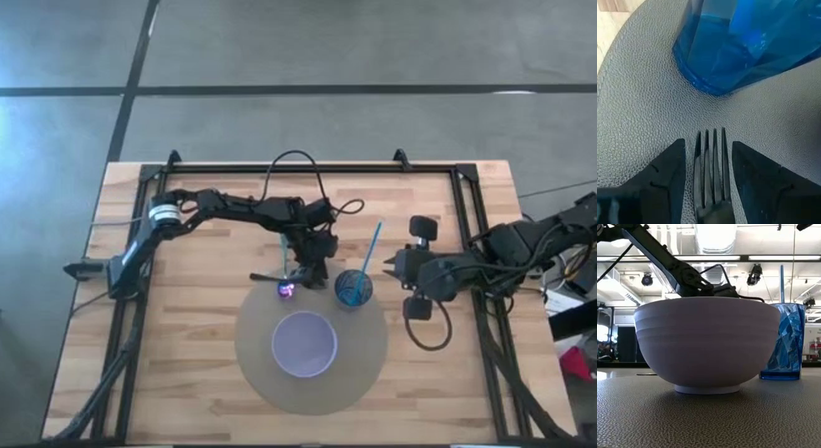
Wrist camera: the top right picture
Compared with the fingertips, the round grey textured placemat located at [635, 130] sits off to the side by 43 mm left.
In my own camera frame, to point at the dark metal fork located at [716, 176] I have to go down.
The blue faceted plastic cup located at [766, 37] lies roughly 61 mm from the fingertips.
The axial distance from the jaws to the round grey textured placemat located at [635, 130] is 9 mm.
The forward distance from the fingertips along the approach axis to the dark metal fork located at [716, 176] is 7 mm.
